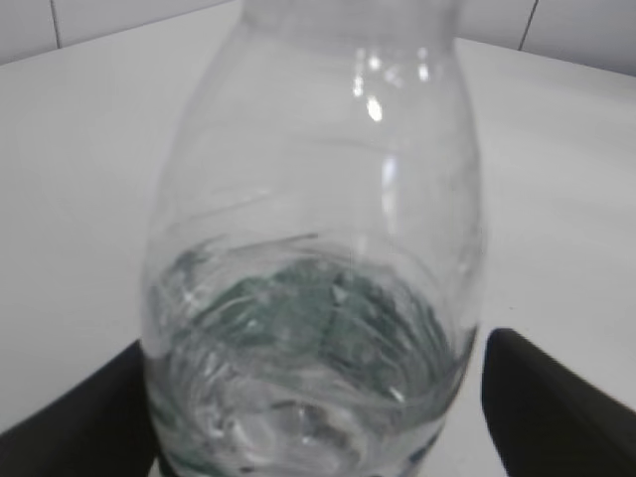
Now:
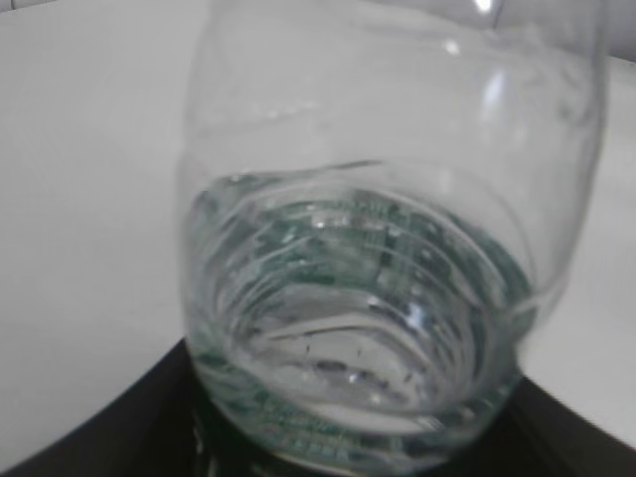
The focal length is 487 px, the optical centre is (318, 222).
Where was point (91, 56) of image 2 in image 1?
[133, 92]
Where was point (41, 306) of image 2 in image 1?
[86, 329]
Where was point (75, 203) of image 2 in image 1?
[116, 233]
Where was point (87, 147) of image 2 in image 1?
[128, 181]
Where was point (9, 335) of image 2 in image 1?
[59, 355]
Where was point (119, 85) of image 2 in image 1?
[157, 121]
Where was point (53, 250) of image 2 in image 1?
[97, 278]
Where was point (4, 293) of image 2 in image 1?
[55, 317]
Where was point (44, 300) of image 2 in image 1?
[89, 324]
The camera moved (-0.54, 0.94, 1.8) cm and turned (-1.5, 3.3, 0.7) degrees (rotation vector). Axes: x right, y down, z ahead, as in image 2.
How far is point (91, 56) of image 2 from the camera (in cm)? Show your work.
Same point in image 1: (133, 92)
Lens distortion: small
With the camera's turn undone = (133, 92) rotated by (1.5, -3.3, -0.7) degrees = (97, 77)
Disparity in y = 77 - 56 = 21 px
Pixels from centre = 77 - 222 = -145 px
Depth = (focal length * move down - pixels from centre * move ahead) / disparity = (487 * 0.94 - (-145) * 1.8) / 21 = (457.78 - (-261)) / 21 = 718.78 / 21 = 34.2 cm
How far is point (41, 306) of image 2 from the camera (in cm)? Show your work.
Same point in image 1: (86, 329)
Lens distortion: small
With the camera's turn undone = (86, 329) rotated by (1.5, -3.3, -0.7) degrees = (53, 322)
Disparity in y = 322 - 306 = 16 px
Pixels from centre = 322 - 222 = 100 px
Depth = (focal length * move down - pixels from centre * move ahead) / disparity = (487 * 0.94 - 100 * 1.8) / 16 = (457.78 - 180) / 16 = 277.78 / 16 = 17.4 cm
